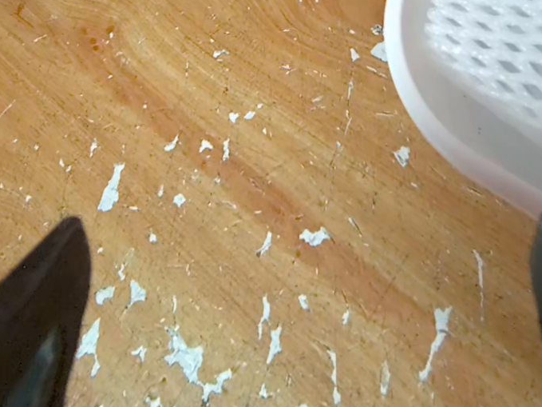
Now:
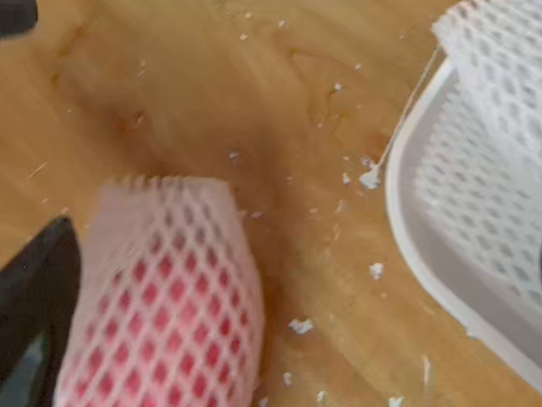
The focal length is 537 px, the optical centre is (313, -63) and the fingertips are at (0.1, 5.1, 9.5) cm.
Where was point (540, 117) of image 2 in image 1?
out of view
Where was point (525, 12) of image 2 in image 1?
out of view
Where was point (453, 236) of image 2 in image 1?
[490, 91]
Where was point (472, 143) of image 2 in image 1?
out of view
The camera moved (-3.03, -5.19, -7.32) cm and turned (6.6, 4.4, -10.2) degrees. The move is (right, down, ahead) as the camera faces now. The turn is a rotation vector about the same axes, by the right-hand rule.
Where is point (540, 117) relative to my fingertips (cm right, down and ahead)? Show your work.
Same point in image 1: out of view, so can't triangulate
Depth by eye ≈ 21.9 cm
Right of the camera ≈ 9.3 cm
Down from the camera ≈ 6.9 cm
From the fingertips = (right, down, depth) - fingertips = (9.3, 6.9, 21.9) - (0.1, 5.1, 9.5) = (9.2, 1.8, 12.4) cm
Is that point where the fingertips would close? no
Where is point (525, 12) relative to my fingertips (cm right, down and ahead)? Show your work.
Same point in image 1: out of view, so can't triangulate
Depth by eye ≈ 24.9 cm
Right of the camera ≈ 9.9 cm
Down from the camera ≈ 3.2 cm
From the fingertips = (right, down, depth) - fingertips = (9.9, 3.2, 24.9) - (0.1, 5.1, 9.5) = (9.8, -1.9, 15.4) cm
Is that point where the fingertips would close? no
